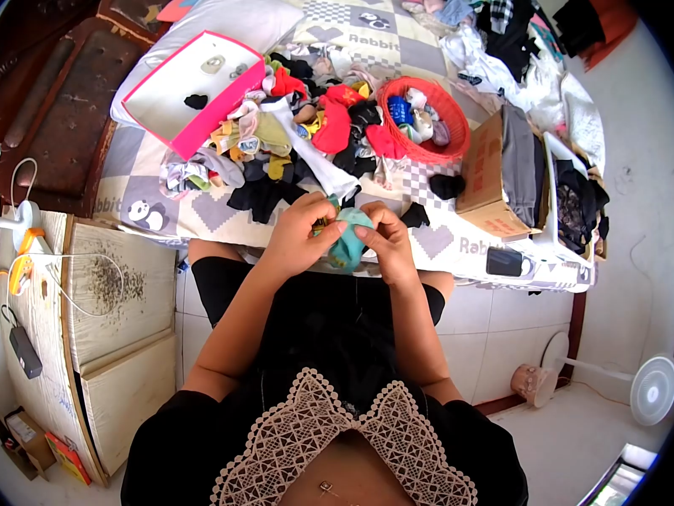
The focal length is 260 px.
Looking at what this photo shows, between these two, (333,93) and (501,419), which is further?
(501,419)

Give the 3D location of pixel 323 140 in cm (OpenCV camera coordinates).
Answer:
(-2.7, -24.0, 51.7)

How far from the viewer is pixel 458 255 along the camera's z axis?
2.230 ft

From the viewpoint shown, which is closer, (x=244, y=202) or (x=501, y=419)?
(x=244, y=202)

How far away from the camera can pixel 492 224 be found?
2.015 ft

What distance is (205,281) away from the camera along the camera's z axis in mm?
596

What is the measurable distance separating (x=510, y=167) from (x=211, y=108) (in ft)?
2.282

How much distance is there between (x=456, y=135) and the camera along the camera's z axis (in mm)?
661

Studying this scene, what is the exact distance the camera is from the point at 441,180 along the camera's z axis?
677 millimetres

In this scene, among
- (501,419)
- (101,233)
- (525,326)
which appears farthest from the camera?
(525,326)

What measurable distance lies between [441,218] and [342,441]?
619 millimetres

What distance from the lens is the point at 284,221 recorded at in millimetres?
322

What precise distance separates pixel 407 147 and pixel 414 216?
0.572 feet

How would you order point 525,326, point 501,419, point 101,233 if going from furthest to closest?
point 525,326, point 501,419, point 101,233

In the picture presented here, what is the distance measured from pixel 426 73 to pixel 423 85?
176 millimetres

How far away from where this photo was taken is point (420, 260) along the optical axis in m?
0.665

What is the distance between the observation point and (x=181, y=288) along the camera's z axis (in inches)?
37.91

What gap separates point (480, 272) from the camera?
0.698 metres

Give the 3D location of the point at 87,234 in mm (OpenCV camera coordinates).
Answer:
(-558, -41, 380)

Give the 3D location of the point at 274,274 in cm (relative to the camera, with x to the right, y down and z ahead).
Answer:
(-7.7, 2.7, 31.9)

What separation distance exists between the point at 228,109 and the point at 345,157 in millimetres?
305

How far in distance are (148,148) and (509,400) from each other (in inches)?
85.25
